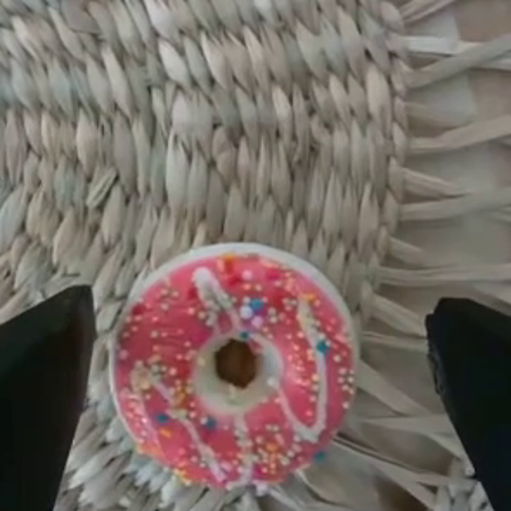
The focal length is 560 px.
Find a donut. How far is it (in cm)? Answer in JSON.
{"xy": [234, 368], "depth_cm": 10.9}
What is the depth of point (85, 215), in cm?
12.1
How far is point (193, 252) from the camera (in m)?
0.110
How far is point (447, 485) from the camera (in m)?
0.125
